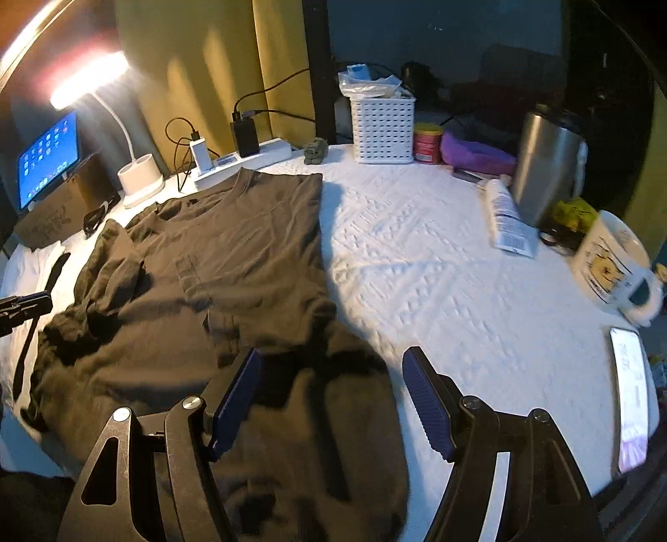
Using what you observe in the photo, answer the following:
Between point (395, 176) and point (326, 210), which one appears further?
point (395, 176)

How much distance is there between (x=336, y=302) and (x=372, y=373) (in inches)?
2.88

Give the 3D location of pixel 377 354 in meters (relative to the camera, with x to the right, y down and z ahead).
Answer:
(0.032, 0.048, 0.173)

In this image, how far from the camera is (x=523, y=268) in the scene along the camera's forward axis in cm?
22.2

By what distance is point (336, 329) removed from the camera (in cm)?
18.0

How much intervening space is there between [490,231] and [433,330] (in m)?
0.164

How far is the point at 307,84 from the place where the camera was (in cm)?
34.3

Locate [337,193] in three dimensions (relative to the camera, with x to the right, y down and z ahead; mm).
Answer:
(8, -125, 334)

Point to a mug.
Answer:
(612, 263)

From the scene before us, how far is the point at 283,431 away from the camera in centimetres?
15.0

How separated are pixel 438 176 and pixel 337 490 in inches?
16.07

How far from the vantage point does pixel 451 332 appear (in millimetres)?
191

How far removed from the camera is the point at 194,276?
247mm

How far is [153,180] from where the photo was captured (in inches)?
16.91

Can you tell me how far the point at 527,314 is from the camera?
188 mm

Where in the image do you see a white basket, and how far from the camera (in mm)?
(382, 129), 339 mm

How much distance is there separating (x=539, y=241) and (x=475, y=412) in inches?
11.78

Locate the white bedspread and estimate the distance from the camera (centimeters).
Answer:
(437, 271), 23.2 centimeters

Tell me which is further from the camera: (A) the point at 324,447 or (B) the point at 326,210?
(B) the point at 326,210
